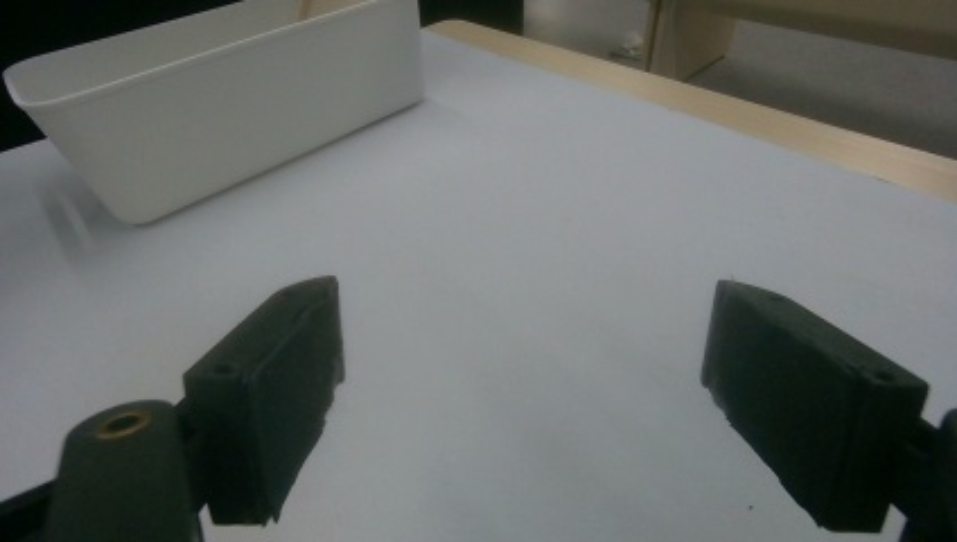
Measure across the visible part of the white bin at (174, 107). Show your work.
Physical size ≈ 25.4 cm
Edges: (60, 147), (418, 51)
Size in the image = sqrt((418 - 60)^2 + (147 - 51)^2) = 371 px
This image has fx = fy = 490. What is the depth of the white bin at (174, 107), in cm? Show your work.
Distance from the camera = focal length * physical size / size in the image = 490 * 25.4 / 371 = 33.5 cm
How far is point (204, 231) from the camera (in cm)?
33.0
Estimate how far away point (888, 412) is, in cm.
6.3
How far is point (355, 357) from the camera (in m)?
0.246
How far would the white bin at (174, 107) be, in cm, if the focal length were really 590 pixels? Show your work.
Distance from the camera = focal length * physical size / size in the image = 590 * 25.4 / 371 = 40.4 cm
